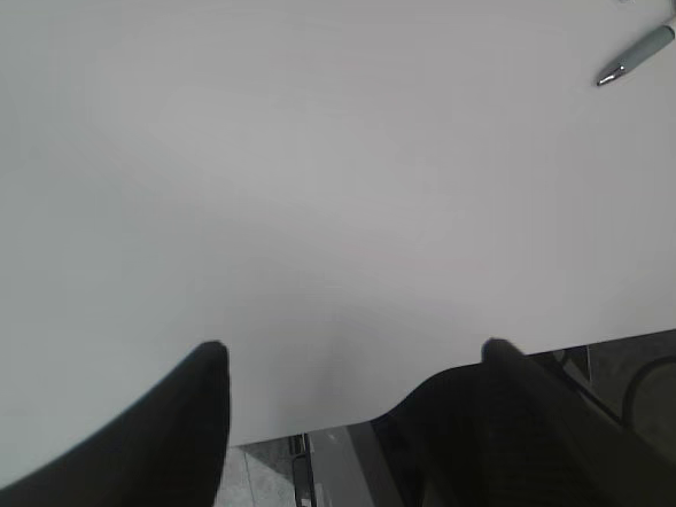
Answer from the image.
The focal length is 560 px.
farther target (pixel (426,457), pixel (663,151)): Pixel (426,457)
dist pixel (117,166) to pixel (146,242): 1.8 in
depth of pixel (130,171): 13.0 in
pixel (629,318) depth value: 14.8 in
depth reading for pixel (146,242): 13.3 in
